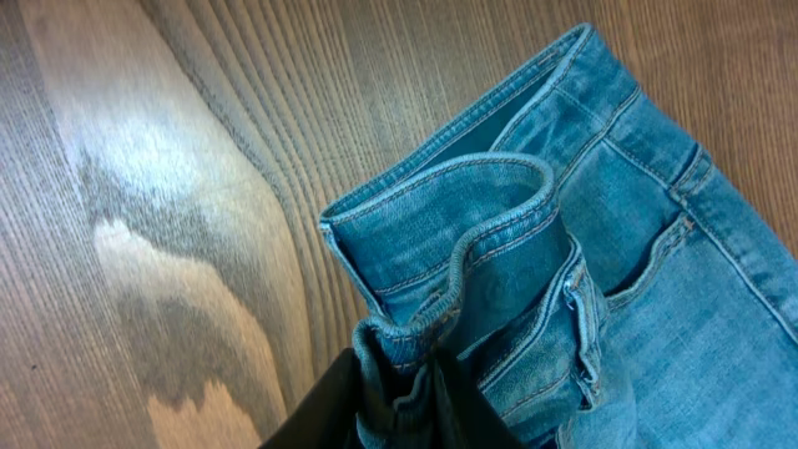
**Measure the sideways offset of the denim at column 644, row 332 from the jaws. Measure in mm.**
right: 121 millimeters

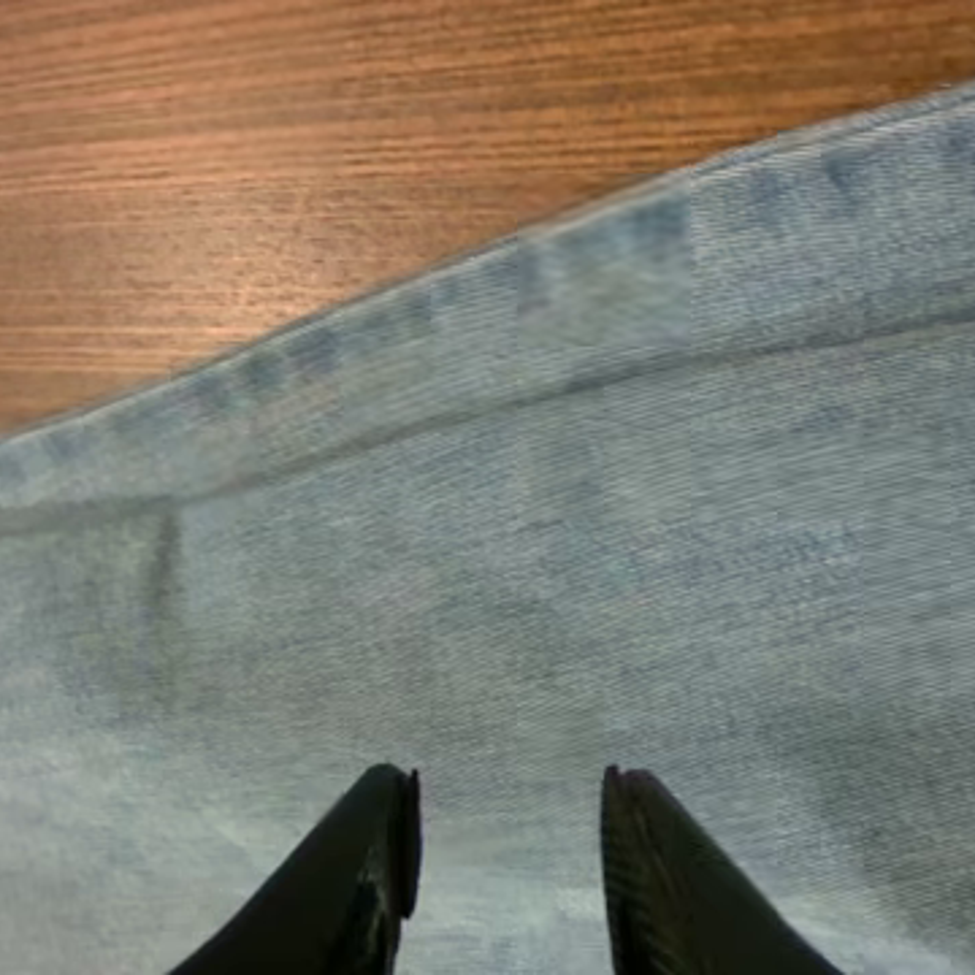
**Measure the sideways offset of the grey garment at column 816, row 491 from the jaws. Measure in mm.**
right: 51 millimeters

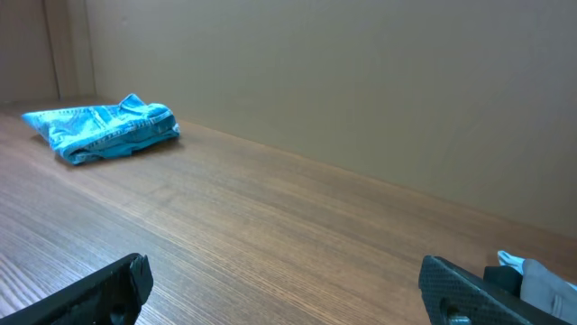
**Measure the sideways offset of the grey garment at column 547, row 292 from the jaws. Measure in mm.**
right: 276 millimeters

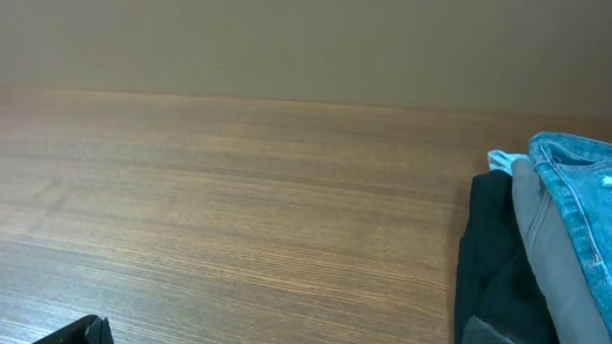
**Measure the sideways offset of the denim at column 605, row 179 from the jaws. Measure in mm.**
right: 274 millimeters

